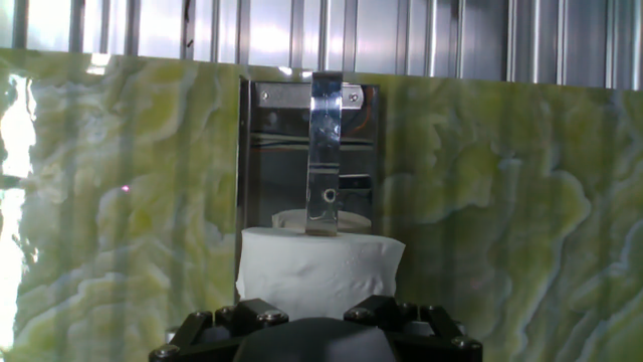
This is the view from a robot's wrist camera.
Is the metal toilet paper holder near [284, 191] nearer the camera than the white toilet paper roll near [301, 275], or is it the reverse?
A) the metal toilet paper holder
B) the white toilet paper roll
B) the white toilet paper roll

